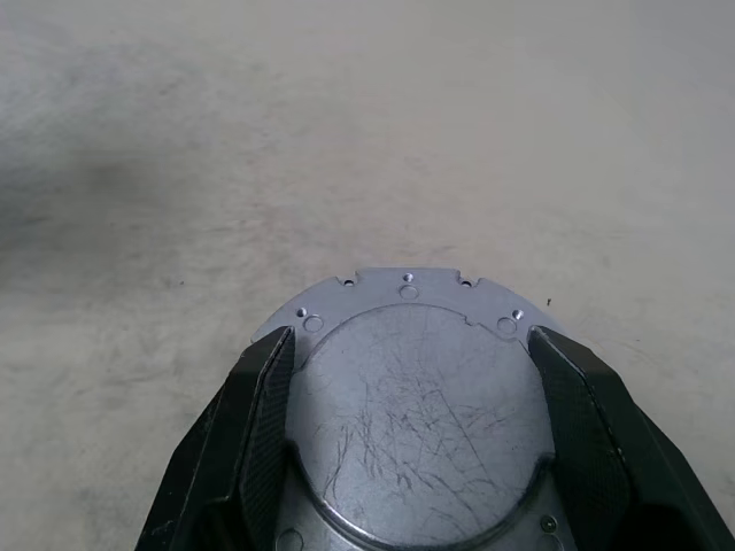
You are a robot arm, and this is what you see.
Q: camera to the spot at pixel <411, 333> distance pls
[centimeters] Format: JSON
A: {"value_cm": 10.5}
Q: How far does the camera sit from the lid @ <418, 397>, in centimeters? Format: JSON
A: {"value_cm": 9.5}
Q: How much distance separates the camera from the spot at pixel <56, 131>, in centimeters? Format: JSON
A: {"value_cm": 18.0}
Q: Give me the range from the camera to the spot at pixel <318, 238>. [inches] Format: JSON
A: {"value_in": 6.0}
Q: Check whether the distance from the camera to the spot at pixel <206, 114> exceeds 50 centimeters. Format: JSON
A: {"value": false}
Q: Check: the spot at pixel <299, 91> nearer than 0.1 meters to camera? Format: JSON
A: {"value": false}
